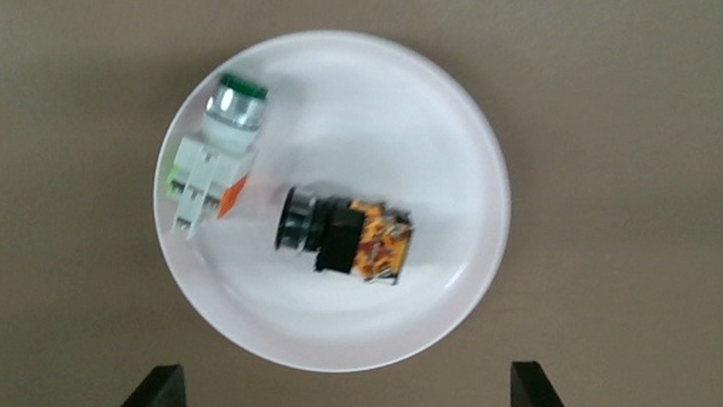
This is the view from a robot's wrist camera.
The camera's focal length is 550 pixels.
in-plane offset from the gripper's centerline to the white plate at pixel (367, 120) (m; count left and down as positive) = [+0.00, -0.07]
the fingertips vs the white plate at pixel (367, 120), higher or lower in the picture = lower
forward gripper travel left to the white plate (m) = 0.14
